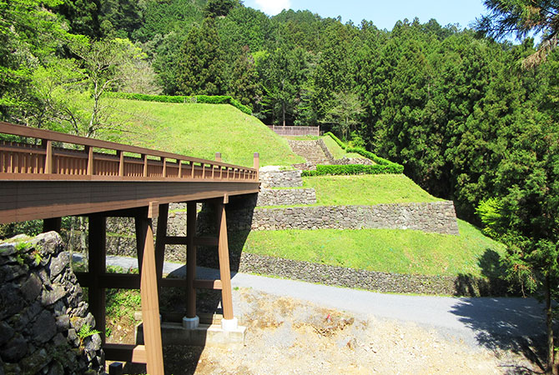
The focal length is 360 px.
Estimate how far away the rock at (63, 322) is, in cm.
547.3
